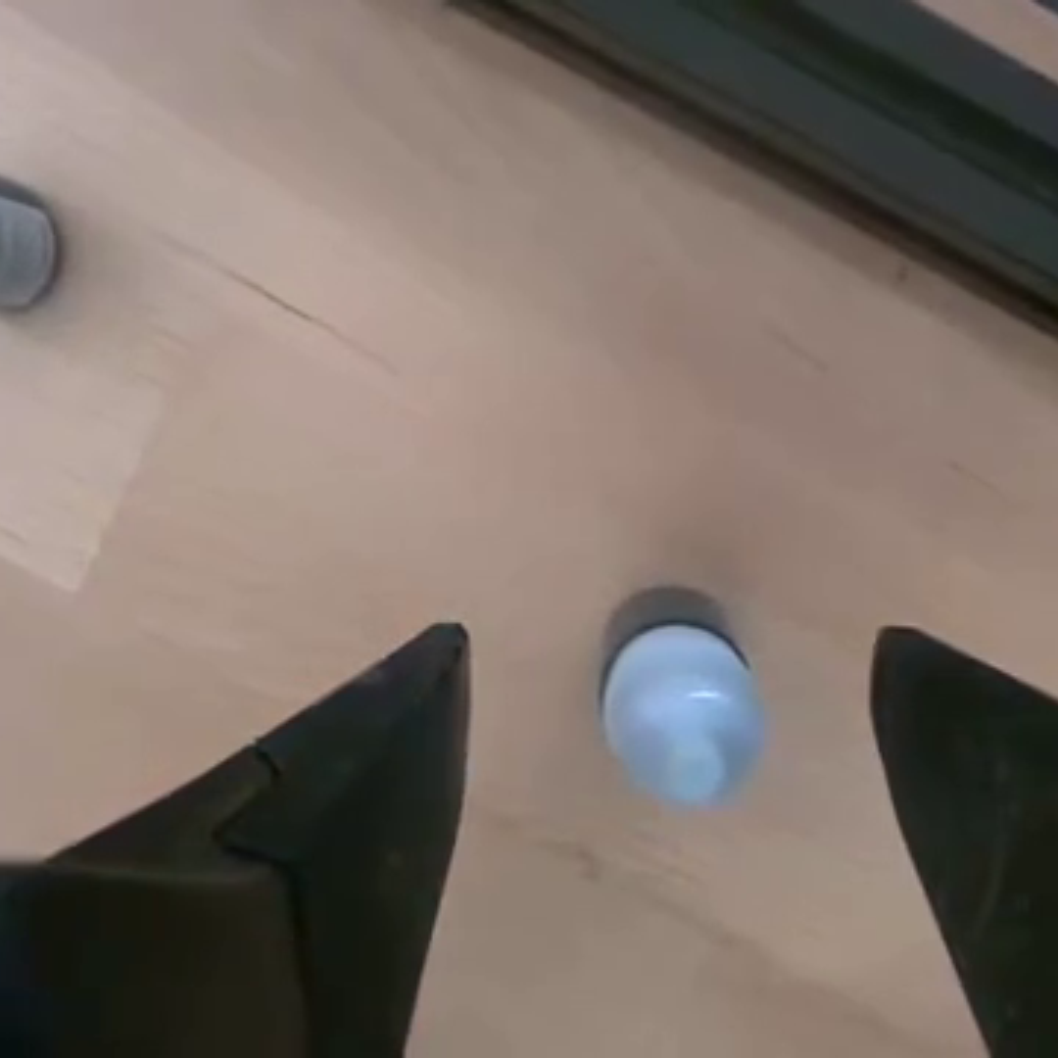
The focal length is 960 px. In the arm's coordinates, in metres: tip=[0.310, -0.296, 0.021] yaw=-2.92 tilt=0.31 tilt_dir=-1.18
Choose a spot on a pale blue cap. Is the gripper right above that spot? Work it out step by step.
Pale blue cap: pixel (680, 706)
Spot straight below the gripper: (683, 692)
Gap right in the image ~ -0.001 m
Gap up in the image ~ 0.000 m
Image right, in the arm's axes = (cos(yaw), sin(yaw)) = (cos(-2.92), sin(-2.92)) = (-0.976, -0.220)
Image up, in the arm's axes = (-sin(yaw), cos(yaw)) = (0.220, -0.976)
Move = gap right * image right + gap up * image up = -0.001 * (-0.976, -0.220) + 0.000 * (0.220, -0.976) = (0.001, 0.000) m
Goal = tip + move = (0.310, -0.296) + (0.001, 0.000) = (0.311, -0.296) m
Distance to move = sqrt(0.001**2 + 0.000**2) = 0.001 m
Lined up (within 0.02 m)? 0.001 < 0.02, so yes
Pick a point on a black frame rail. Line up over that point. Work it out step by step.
Black frame rail: pixel (1035, 204)
Spot straight below the gripper: (683, 692)
Gap right in the image ~ 0.044 m
Gap up in the image ~ 0.058 m
Image right, in the arm's axes = (cos(yaw), sin(yaw)) = (cos(-2.92), sin(-2.92)) = (-0.976, -0.220)
Image up, in the arm's axes = (-sin(yaw), cos(yaw)) = (0.220, -0.976)
Move = gap right * image right + gap up * image up = 0.044 * (-0.976, -0.220) + 0.058 * (0.220, -0.976) = (-0.030, -0.066) m
Goal = tip + move = (0.310, -0.296) + (-0.030, -0.066) = (0.280, -0.362) m
Distance to move = sqrt((-0.030)**2 + (-0.066)**2) = 0.072 m
Lined up before moving (within 0.02 m)? 0.072 >= 0.02, so no
